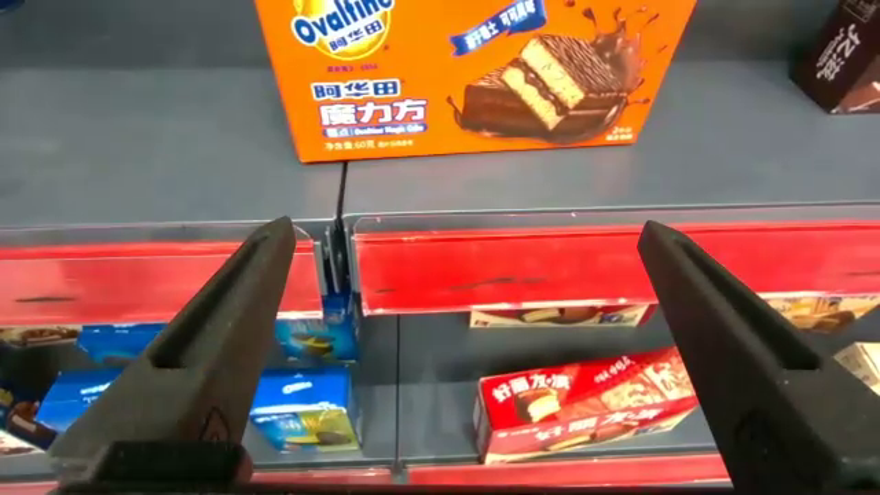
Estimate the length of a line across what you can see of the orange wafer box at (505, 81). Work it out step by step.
True size: about 17.9 cm
Edges: (278, 81), (662, 81)
Apparent size = 662 - 278 = 384 px
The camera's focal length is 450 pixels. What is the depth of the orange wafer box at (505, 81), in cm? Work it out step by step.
Distance from the camera = focal length * true size / apparent size = 450 * 17.9 / 384 = 21.0 cm
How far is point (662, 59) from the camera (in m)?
0.206
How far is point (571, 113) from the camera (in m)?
0.225
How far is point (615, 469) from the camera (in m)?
0.511
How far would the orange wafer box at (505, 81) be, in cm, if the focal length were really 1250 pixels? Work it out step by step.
Distance from the camera = focal length * true size / apparent size = 1250 * 17.9 / 384 = 58.3 cm
